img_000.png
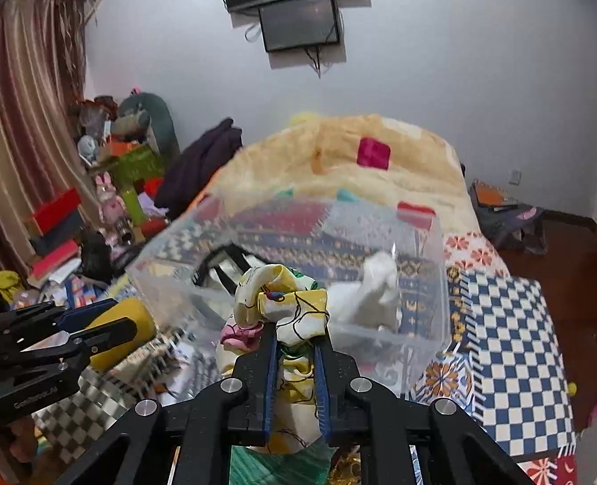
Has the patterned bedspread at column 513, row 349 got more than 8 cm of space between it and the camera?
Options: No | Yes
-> Yes
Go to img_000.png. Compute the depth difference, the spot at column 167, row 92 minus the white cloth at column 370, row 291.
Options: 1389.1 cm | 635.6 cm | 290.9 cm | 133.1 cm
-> 133.1 cm
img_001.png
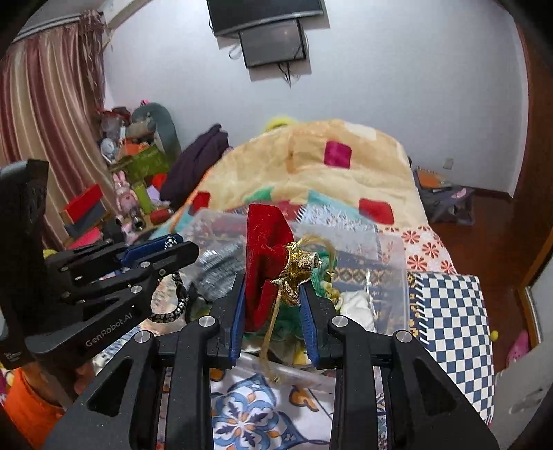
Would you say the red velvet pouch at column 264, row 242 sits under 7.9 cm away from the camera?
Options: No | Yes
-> No
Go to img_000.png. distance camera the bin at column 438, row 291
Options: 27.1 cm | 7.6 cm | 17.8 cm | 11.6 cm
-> 17.8 cm
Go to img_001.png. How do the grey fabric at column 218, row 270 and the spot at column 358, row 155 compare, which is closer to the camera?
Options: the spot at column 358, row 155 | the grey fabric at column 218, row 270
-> the grey fabric at column 218, row 270
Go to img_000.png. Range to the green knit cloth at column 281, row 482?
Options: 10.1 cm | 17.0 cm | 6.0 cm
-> 10.1 cm
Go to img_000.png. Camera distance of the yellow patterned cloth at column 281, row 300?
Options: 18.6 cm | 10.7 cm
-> 10.7 cm
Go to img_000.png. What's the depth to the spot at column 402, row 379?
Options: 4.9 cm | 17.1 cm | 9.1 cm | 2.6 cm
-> 17.1 cm
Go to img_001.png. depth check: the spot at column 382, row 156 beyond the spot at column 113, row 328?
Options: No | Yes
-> Yes
